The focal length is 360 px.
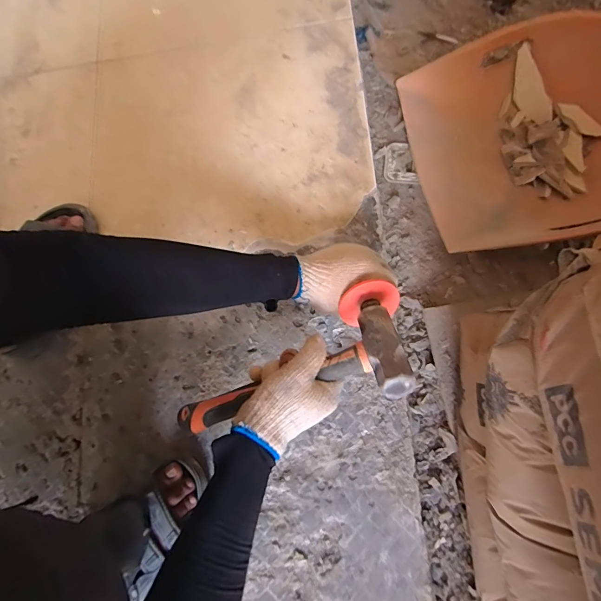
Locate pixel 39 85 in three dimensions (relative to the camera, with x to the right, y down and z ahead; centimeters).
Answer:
(-52.2, -42.9, 72.6)

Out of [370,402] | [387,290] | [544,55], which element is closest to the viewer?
[387,290]

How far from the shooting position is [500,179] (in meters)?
0.682

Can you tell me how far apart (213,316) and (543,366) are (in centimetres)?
44.6

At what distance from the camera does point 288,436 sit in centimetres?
38.5

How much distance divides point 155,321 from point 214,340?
10.4 centimetres

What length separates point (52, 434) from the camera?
1.891ft

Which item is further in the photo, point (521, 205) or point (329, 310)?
point (521, 205)

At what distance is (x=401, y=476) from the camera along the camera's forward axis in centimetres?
51.2

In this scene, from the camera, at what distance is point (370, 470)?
520mm

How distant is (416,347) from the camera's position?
0.618m

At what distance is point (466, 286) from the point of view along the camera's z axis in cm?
64.8

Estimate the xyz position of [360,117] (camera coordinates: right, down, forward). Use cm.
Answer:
(10.3, -31.5, 62.6)

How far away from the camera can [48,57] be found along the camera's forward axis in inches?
29.24

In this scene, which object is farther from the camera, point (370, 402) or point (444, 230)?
point (444, 230)

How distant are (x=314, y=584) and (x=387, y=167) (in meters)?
0.694

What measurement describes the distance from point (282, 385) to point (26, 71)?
2.786ft

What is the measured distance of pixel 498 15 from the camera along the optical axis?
0.811 m

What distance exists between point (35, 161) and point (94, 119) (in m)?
0.135

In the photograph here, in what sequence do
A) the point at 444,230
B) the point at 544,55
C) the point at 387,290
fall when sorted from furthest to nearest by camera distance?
1. the point at 544,55
2. the point at 444,230
3. the point at 387,290

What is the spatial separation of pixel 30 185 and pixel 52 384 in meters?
0.367

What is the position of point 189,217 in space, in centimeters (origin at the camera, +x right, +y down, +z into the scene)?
(-19.6, -14.6, 64.1)
